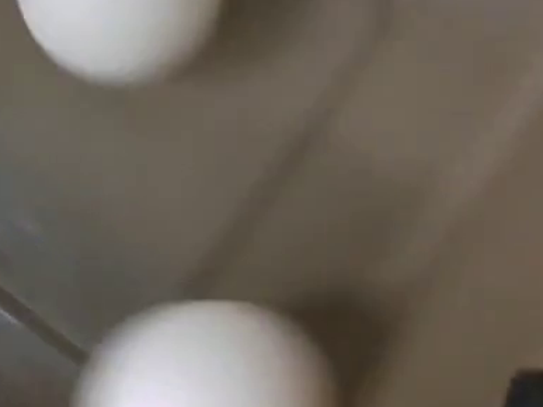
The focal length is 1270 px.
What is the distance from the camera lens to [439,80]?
0.26 metres

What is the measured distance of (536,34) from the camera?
0.859ft

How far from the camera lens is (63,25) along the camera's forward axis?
23.4cm

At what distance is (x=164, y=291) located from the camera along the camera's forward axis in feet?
0.89

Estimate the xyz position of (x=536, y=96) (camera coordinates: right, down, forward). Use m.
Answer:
(0.052, -0.021, 0.262)

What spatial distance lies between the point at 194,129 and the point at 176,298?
0.04 metres

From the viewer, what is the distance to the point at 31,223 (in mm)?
276

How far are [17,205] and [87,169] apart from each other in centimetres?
1.8

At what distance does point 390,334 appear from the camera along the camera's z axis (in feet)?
0.87

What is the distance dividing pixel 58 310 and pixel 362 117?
0.08 metres

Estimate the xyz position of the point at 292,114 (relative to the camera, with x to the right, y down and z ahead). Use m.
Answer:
(0.004, -0.019, 0.268)

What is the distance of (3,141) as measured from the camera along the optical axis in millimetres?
277

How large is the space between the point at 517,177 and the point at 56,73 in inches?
3.87

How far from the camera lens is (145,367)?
23.2cm

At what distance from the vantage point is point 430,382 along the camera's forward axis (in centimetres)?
26.3

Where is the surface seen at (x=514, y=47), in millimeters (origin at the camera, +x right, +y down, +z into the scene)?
(48, -31, 262)
